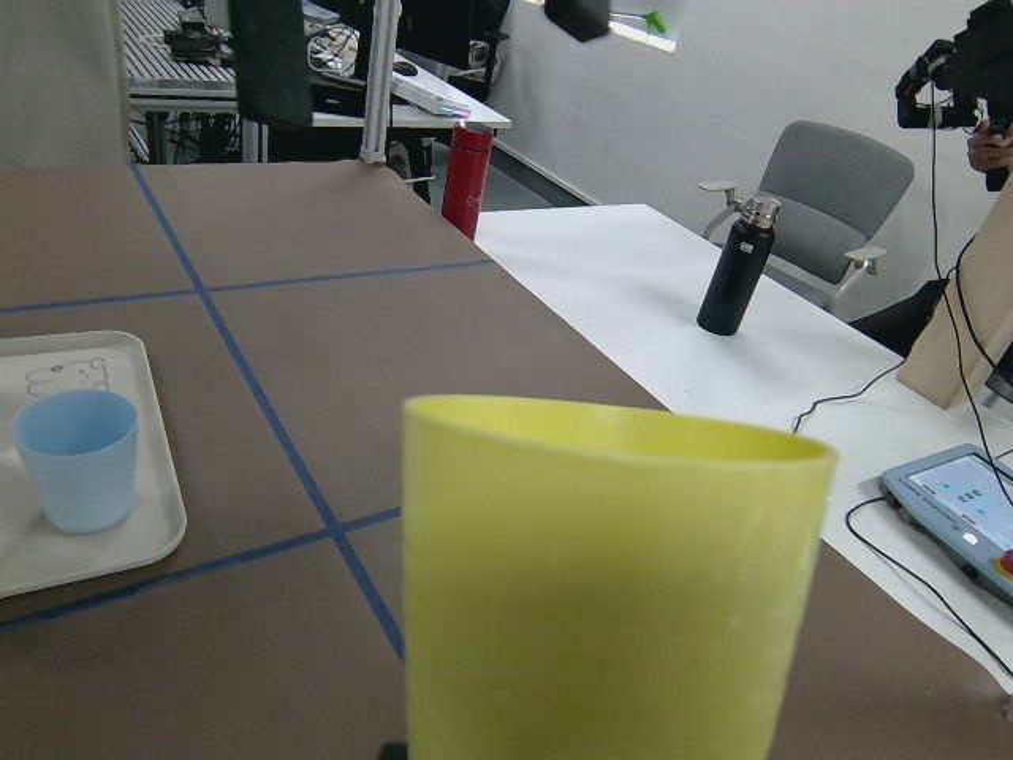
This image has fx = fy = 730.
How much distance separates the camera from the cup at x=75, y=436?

53.3 centimeters

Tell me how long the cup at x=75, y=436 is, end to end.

10.0 centimeters

